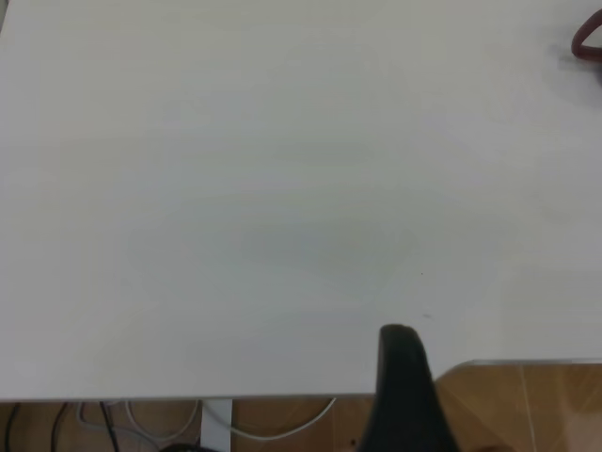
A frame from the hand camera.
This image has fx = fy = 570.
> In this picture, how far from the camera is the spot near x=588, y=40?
23.0 inches
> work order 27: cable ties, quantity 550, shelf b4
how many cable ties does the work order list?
550 cable ties
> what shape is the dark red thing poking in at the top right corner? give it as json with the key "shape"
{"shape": "curved"}
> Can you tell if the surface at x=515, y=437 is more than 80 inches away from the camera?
No
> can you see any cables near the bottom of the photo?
yes, there are some
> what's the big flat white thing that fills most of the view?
it's the top of a table.
